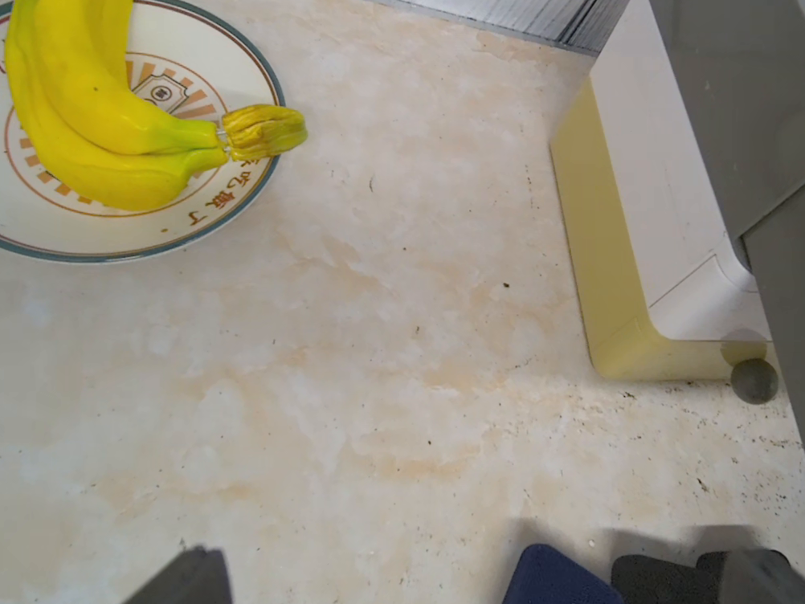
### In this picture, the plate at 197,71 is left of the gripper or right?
left

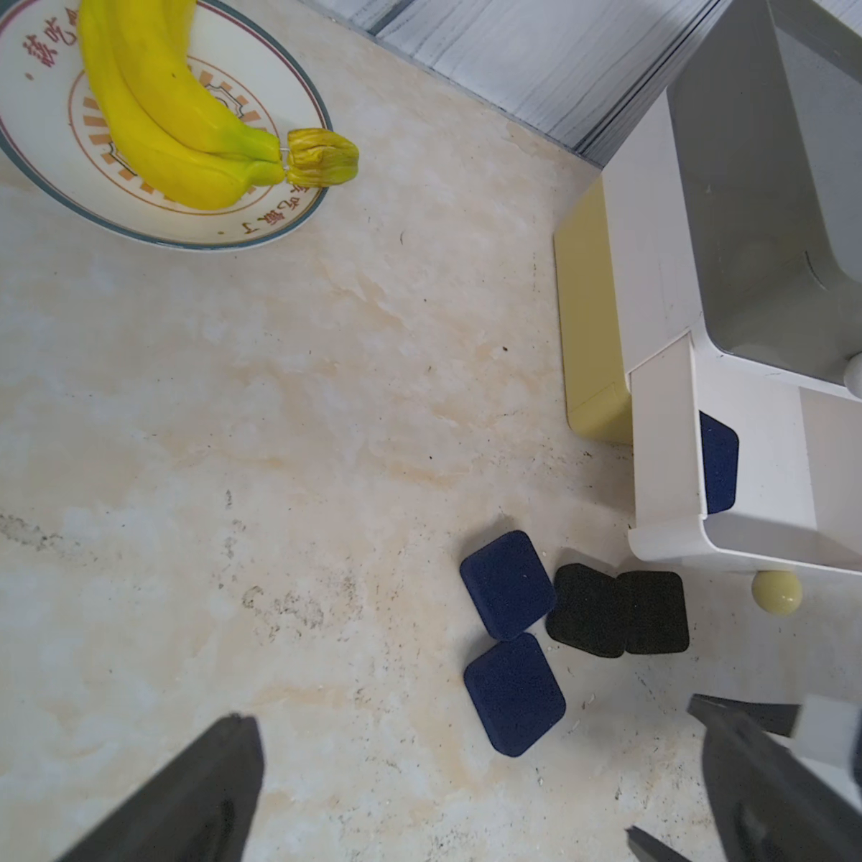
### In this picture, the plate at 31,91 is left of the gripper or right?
left

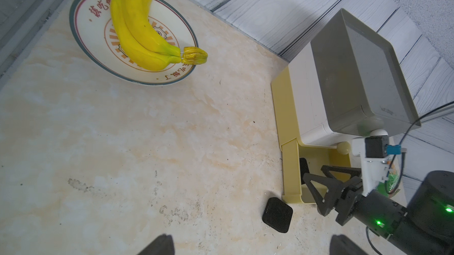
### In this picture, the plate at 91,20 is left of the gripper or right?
left

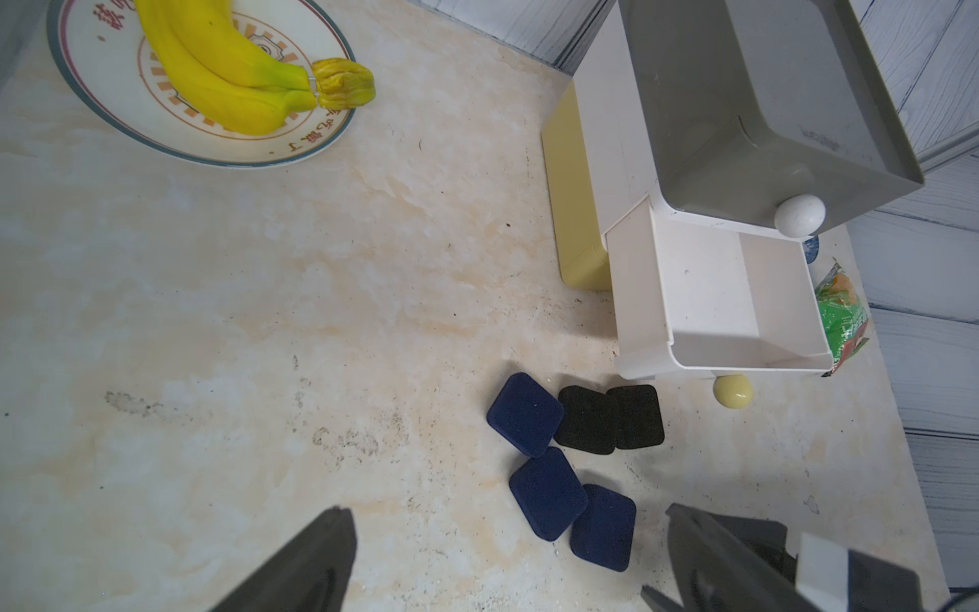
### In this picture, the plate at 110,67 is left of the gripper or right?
left

